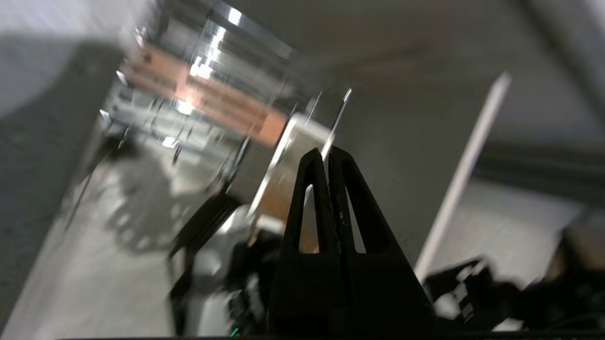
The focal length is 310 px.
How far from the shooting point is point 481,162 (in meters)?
0.829
